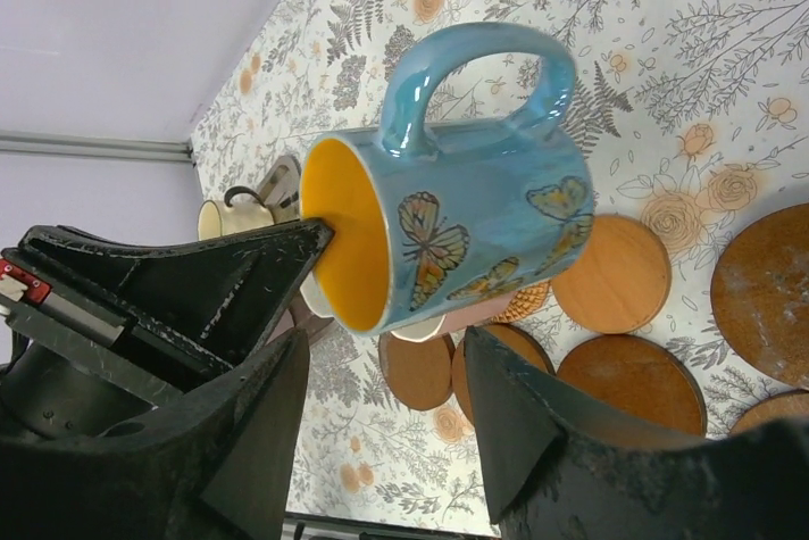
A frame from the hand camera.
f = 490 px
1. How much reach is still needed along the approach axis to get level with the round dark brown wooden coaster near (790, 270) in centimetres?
10.5
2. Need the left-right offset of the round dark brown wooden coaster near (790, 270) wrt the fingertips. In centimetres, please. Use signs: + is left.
-23.6
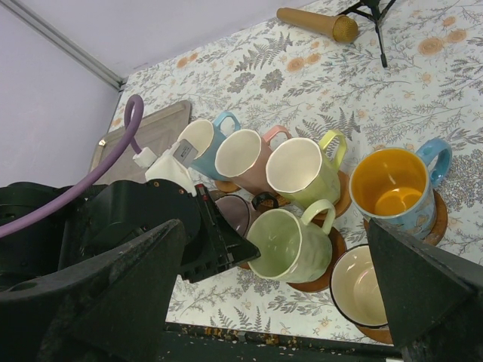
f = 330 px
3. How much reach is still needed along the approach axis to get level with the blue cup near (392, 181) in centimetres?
20.1
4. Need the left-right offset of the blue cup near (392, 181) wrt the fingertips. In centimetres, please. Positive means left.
-15.5
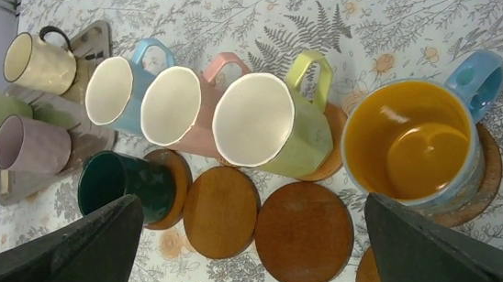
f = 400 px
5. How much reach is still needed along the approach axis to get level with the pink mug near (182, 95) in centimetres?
22.6
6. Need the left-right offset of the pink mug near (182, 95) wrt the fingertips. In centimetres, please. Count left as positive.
7.5
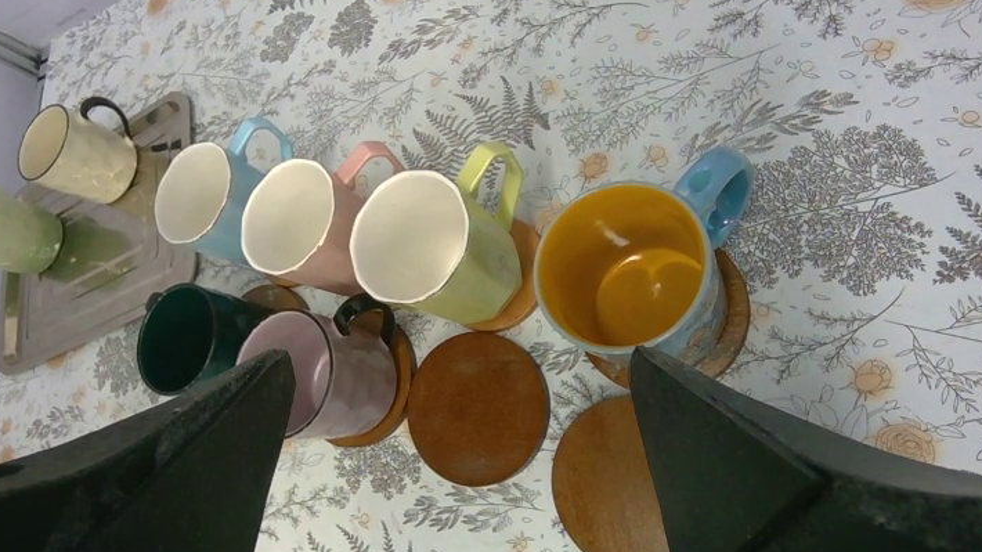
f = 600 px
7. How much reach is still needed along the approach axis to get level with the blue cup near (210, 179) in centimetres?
27.7
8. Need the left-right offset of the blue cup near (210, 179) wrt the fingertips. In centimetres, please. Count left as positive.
19.5
